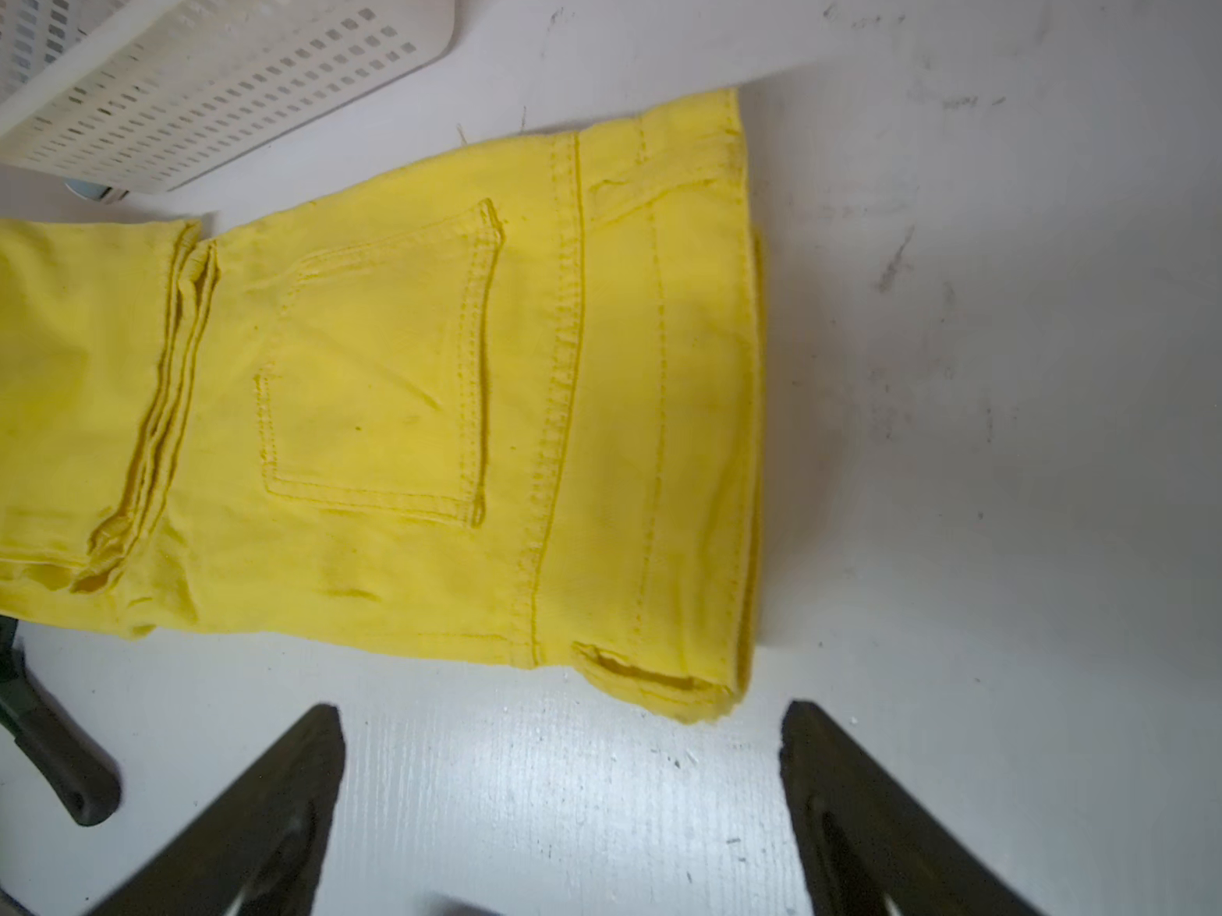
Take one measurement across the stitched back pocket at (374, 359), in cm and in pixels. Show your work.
Physical size ≈ 11.3 cm
Opposite edges: (364, 507), (384, 238)
Size in the image = √((384 − 364)² + (507 − 238)²) = 270 px
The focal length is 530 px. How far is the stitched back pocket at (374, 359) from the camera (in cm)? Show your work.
Depth = focal length × physical size ÷ size in the image = 530 × 11.3 ÷ 270 = 22.2 cm
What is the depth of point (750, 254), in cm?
16.9
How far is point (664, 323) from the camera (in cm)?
17.7
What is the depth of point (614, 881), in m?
0.184
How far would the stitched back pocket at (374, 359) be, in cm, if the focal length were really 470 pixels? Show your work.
Depth = focal length × physical size ÷ size in the image = 470 × 11.3 ÷ 270 = 19.7 cm
